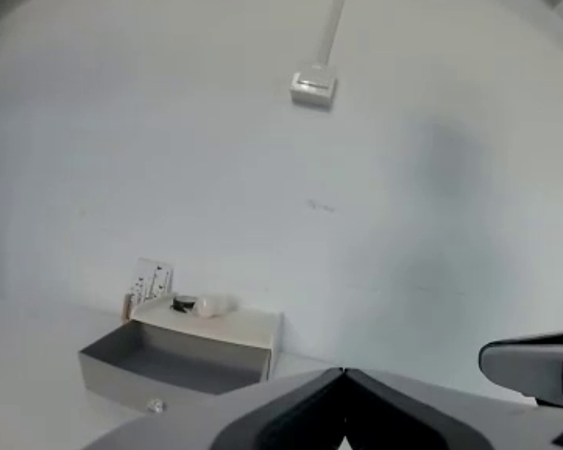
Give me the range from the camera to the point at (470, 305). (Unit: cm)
roughly 41.8 centimeters
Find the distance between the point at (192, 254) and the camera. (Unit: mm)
roughly 502 millimeters
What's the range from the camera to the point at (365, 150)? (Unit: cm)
roughly 48.2 centimeters
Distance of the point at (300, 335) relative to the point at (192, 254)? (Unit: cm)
roughly 28.2 centimeters
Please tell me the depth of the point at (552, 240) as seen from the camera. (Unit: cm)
roughly 40.0 centimeters
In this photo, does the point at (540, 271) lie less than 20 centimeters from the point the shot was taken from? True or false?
false
